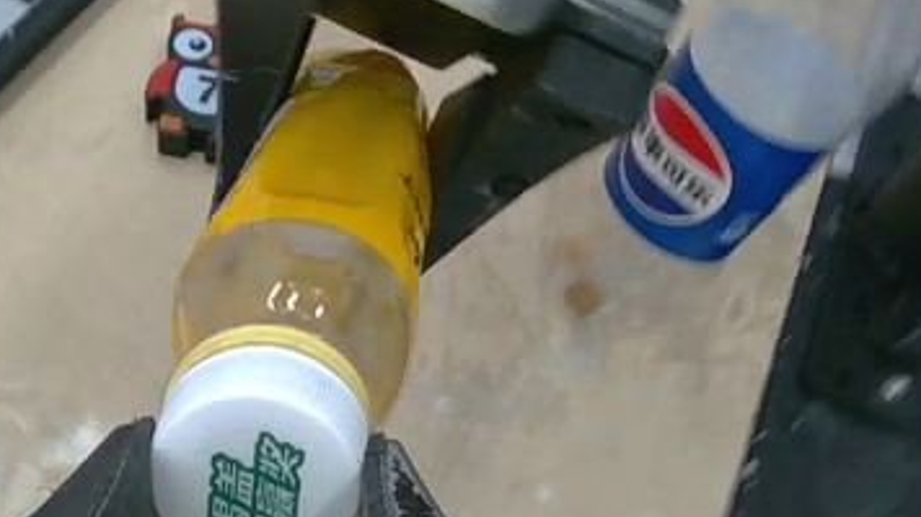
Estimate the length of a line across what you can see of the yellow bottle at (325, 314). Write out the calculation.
Physical size ≈ 4.1 cm
Endpoints: (176, 292), (411, 328)
Size in pixels = √((411 − 176)² + (328 − 292)²) = 238 px
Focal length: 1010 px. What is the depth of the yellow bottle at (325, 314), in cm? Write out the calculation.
Depth = focal length × physical size / size in pixels = 1010 × 4.1 / 238 = 17.4 cm
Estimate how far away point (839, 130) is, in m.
0.32
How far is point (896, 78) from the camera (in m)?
0.30
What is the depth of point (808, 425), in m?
0.43
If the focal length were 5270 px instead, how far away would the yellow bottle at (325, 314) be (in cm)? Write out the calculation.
Depth = focal length × physical size / size in pixels = 5270 × 4.1 / 238 = 90.8 cm
